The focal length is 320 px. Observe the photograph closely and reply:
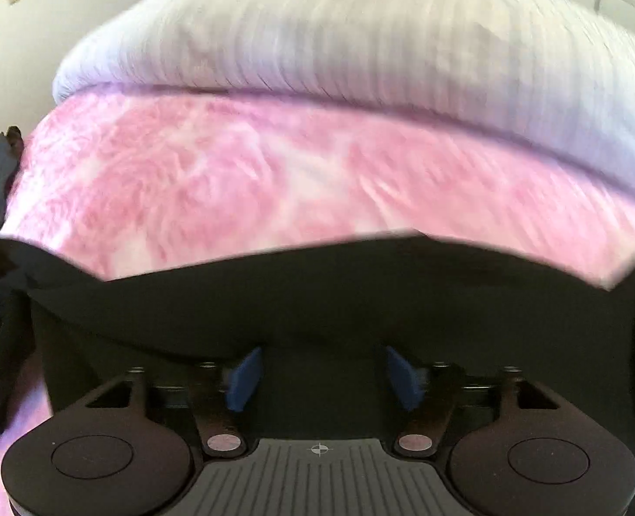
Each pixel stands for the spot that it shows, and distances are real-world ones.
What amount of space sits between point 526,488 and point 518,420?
0.075ft

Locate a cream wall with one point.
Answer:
[11,43]

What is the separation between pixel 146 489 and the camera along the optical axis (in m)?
0.039

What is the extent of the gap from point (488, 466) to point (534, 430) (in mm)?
18

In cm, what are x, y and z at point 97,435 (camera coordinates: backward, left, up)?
(-5.0, 4.7, -3.7)

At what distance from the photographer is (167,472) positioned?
0.045m

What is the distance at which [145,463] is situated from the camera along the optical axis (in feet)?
0.150

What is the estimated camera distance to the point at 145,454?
0.048 metres

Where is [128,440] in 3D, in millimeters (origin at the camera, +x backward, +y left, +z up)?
(-51, 39, -37)

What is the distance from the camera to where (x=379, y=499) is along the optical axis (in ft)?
0.139

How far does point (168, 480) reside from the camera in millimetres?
42

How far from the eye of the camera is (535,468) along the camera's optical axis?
0.041m

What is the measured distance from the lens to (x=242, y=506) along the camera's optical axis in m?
0.040
